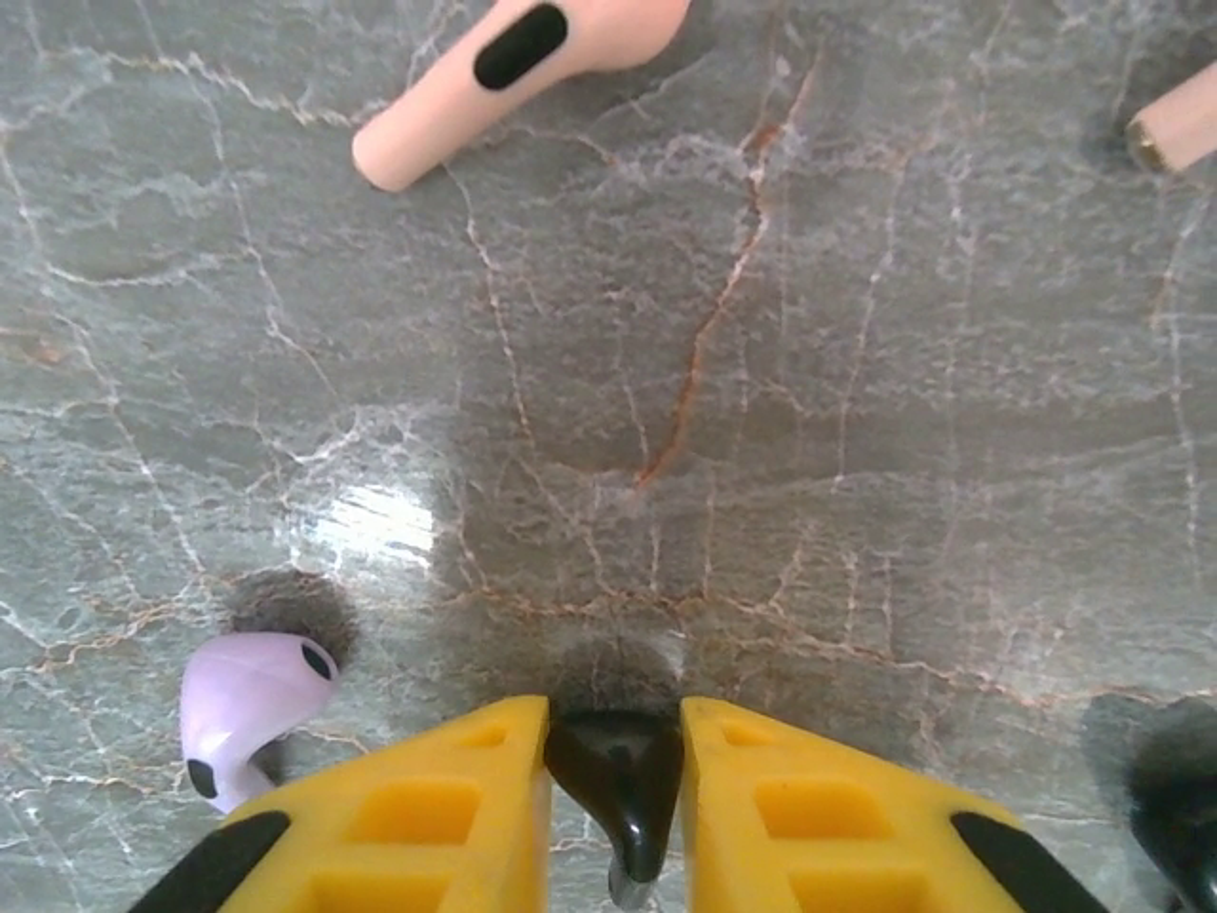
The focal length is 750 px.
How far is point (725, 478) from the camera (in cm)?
7.9
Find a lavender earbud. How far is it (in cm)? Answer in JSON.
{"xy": [244, 714], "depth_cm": 8.2}
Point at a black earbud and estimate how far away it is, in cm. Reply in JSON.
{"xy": [622, 788], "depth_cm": 7.8}
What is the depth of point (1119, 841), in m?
0.09
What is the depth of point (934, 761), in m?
0.09
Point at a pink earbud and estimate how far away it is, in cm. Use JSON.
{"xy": [499, 77], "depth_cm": 5.4}
